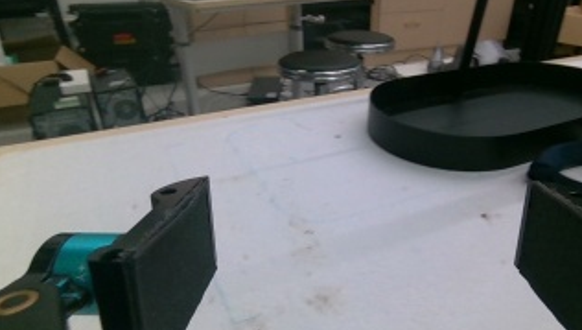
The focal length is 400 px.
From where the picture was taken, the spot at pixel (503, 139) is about 11.2 inches away.
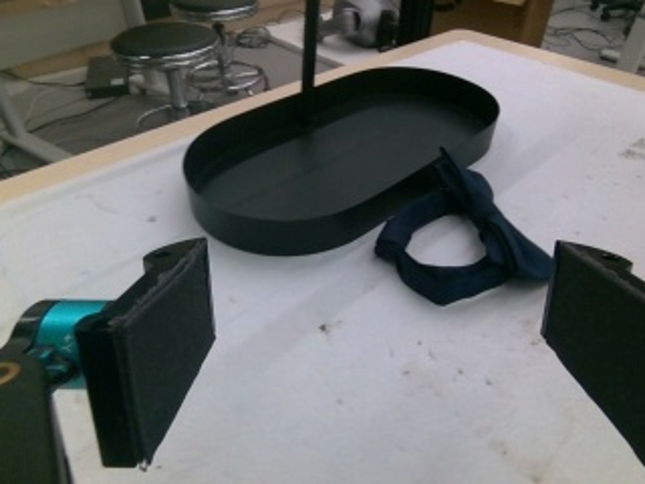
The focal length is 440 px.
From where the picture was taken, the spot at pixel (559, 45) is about 107.0 inches away.
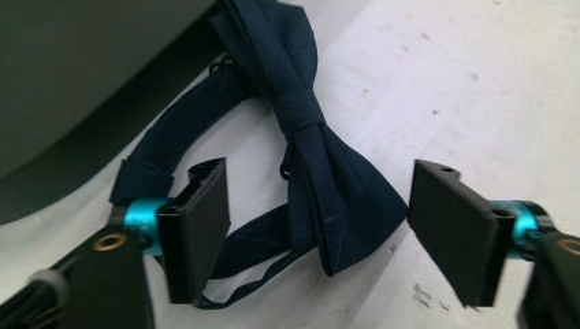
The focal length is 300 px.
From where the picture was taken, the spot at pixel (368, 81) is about 5.8 inches away.
